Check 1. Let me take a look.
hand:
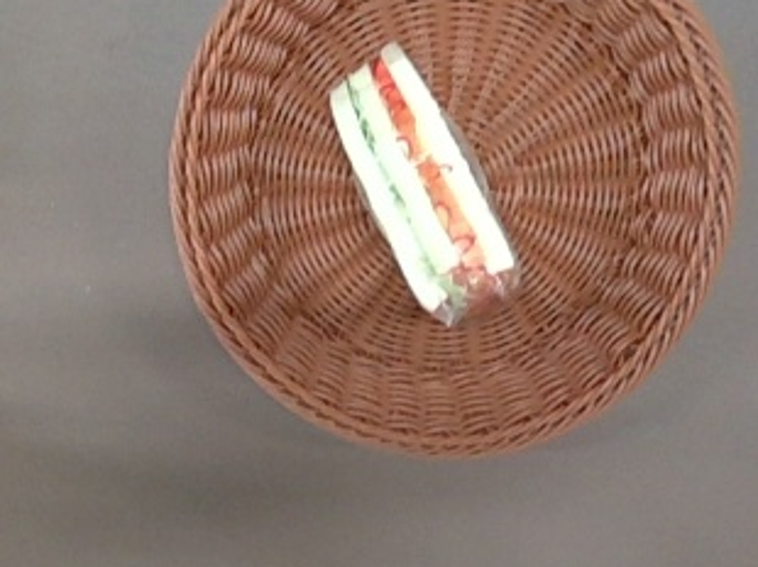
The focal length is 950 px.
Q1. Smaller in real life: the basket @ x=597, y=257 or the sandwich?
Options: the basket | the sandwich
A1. the sandwich

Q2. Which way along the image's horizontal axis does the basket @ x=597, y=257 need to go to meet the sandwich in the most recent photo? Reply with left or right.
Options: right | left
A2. left

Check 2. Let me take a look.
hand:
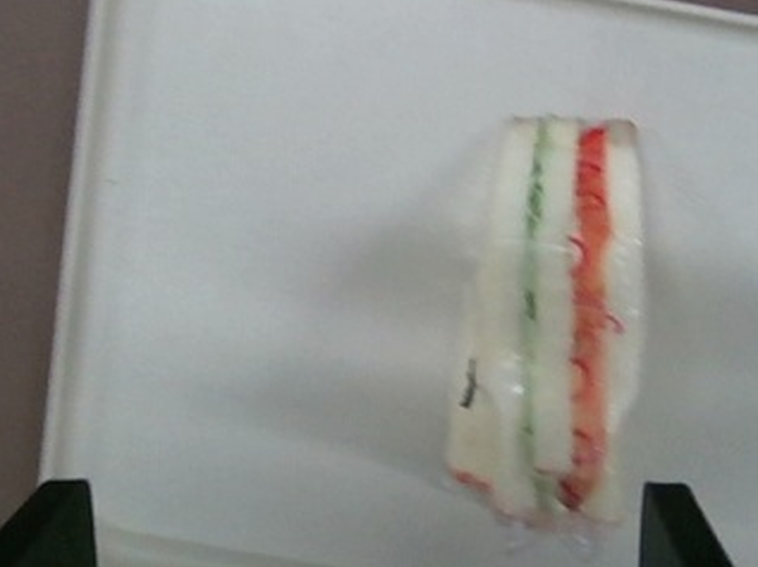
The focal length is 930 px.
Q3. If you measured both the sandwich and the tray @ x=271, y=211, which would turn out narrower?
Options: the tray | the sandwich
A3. the sandwich

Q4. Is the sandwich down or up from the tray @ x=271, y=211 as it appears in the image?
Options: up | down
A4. down

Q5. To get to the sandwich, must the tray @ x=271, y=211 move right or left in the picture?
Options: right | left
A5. right

